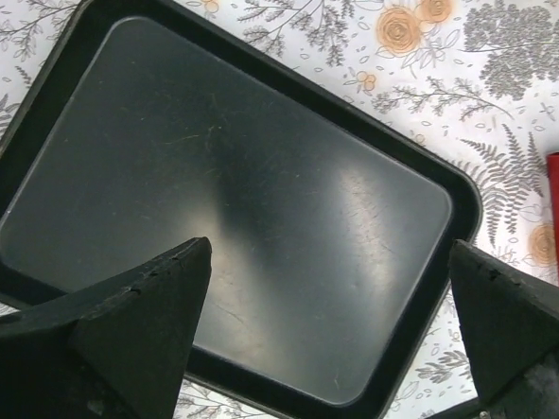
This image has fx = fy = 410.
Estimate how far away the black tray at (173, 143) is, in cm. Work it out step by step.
True size: about 34.6 cm
Opposite edges: (17, 112), (419, 341)
Size in pixels = sqrt((419 - 17)^2 + (341 - 112)^2) = 463 px
Depth = focal length * true size / size in pixels = 410 * 34.6 / 463 = 30.6 cm
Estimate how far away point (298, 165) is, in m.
0.333
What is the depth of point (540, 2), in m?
0.368
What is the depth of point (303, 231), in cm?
33.5
